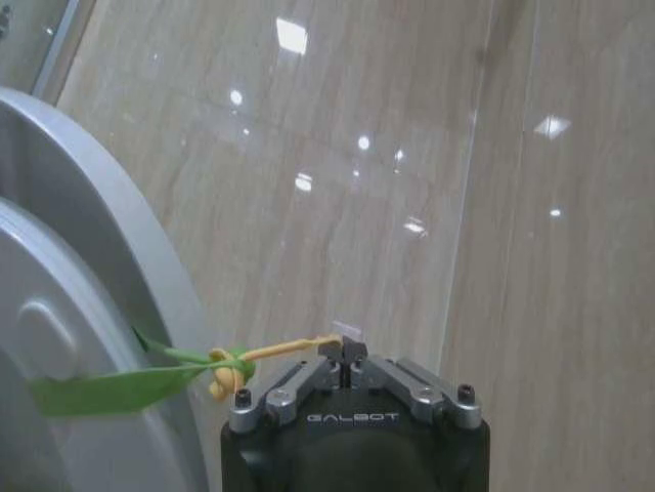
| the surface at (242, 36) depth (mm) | 819 |
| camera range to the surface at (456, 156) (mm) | 774 |
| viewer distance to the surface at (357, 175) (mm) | 762 |
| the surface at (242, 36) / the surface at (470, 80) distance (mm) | 569 |
